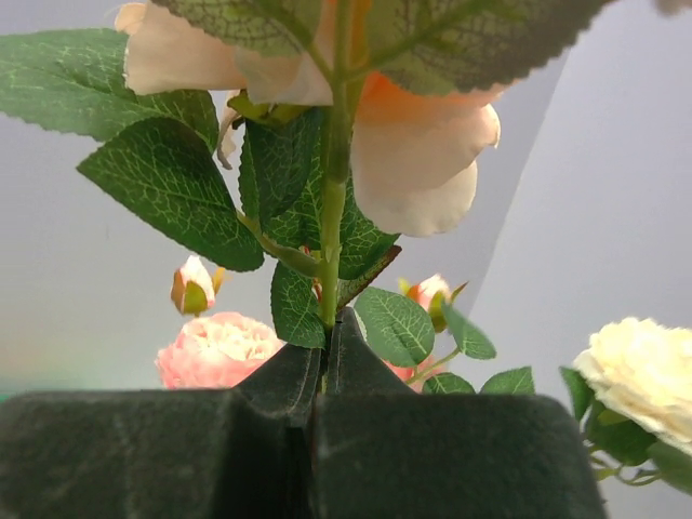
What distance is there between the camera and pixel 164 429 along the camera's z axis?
32mm

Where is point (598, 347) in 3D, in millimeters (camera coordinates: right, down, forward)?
(122, 42, 206)

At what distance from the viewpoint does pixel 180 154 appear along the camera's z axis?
0.304 feet

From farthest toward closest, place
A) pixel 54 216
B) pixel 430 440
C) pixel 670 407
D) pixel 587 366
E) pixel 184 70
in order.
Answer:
pixel 54 216 → pixel 587 366 → pixel 670 407 → pixel 184 70 → pixel 430 440

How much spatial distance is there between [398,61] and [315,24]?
1.4 centimetres

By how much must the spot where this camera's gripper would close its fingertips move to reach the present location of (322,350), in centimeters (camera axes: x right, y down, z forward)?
(0.0, 0.2, -4.5)

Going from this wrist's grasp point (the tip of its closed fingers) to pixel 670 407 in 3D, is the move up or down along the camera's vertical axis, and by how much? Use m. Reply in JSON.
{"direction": "down", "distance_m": 0.042}

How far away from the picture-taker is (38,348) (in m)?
0.584

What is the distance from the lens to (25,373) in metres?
0.597

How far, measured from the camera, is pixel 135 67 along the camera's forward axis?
7.7 centimetres

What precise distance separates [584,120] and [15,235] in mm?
697

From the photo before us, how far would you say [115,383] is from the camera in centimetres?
63.2

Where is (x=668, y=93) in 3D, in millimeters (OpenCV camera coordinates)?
(307, -162, 403)

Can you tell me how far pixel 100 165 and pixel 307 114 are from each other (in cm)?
4.4

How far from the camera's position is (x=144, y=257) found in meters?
0.554

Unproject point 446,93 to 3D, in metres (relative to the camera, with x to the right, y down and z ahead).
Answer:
(0.015, -0.026, 0.064)

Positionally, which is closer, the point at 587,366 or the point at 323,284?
the point at 323,284

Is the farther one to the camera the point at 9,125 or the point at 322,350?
the point at 9,125

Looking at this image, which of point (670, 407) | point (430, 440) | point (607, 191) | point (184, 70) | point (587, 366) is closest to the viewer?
point (430, 440)

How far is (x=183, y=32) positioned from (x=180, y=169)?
0.029 meters

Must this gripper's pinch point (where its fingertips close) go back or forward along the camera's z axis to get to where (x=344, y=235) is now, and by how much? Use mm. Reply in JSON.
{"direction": "back", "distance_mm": 36}

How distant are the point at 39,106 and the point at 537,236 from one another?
56.5cm

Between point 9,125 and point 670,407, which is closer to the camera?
point 670,407

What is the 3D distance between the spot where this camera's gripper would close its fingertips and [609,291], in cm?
40.3

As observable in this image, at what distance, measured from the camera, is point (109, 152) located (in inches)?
3.39

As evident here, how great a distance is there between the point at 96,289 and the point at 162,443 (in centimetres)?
62.0

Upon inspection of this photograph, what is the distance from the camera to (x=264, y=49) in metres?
0.069
